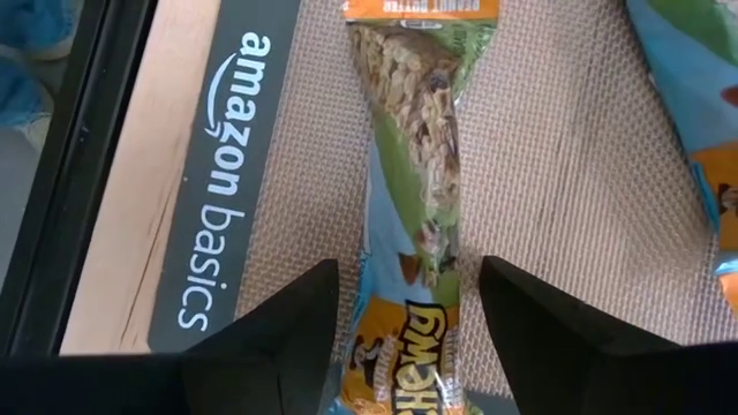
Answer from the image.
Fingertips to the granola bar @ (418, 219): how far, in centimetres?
The granola bar @ (418, 219) is 2.4 cm away.
